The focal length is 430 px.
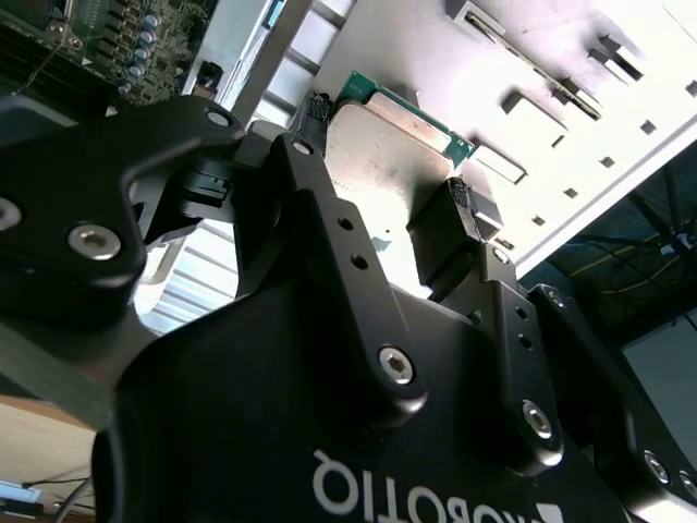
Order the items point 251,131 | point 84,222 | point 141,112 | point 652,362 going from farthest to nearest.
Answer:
point 652,362, point 251,131, point 141,112, point 84,222

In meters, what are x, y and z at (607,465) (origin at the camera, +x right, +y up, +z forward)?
(0.057, -0.045, 0.093)

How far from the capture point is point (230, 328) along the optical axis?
0.070 m

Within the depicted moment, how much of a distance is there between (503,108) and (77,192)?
345 mm

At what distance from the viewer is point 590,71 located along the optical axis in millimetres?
329

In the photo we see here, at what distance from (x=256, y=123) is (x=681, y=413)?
1.573m

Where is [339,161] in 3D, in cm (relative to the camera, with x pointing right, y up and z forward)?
(-0.2, 3.4, 14.8)

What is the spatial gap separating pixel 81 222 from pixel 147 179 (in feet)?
0.070

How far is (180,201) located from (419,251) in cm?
8.5

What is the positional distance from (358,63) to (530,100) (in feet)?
0.459

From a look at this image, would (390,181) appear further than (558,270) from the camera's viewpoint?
No

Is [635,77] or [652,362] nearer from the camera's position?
[635,77]

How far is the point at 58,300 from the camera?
2.40 inches

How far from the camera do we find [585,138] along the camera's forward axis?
1.211 feet

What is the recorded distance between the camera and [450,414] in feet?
0.257

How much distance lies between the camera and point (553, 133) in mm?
357

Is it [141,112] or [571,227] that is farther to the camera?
[571,227]

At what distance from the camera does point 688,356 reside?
1.218 meters

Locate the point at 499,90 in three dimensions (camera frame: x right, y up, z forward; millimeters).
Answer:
(121, 134, 339)

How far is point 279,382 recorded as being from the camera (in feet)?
0.221

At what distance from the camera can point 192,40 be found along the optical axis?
31.0 centimetres

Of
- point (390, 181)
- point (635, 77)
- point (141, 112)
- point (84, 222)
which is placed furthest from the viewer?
point (635, 77)

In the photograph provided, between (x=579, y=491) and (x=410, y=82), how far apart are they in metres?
0.314
